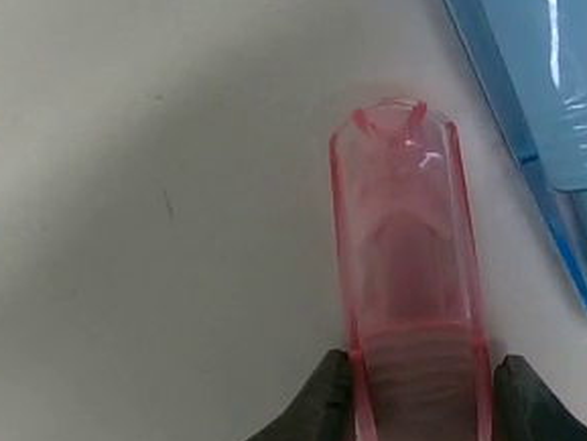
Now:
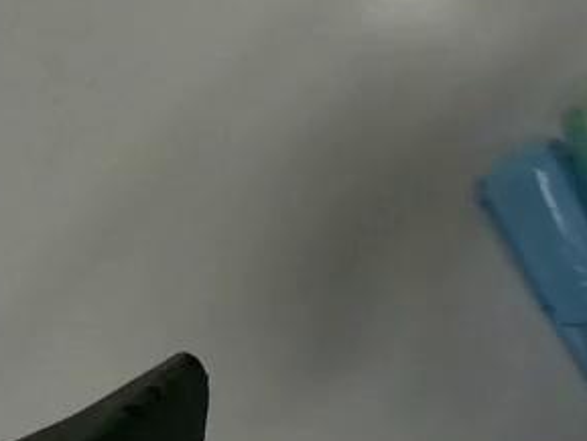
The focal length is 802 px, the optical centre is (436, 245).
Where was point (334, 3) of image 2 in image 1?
out of view
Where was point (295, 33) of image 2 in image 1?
out of view
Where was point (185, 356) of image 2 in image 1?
on the gripper
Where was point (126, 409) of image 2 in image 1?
on the gripper
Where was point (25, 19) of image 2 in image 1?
out of view
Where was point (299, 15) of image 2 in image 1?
out of view
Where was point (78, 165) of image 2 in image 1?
out of view
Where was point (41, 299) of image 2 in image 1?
out of view
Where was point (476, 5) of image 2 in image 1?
out of view
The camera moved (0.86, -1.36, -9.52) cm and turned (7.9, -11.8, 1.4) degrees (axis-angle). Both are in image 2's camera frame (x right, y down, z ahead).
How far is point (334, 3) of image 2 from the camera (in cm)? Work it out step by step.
Match in image 1: out of view, so can't triangulate
Depth: about 20.5 cm
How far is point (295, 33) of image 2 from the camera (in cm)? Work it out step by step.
Match in image 1: out of view, so can't triangulate
Depth: about 20.8 cm
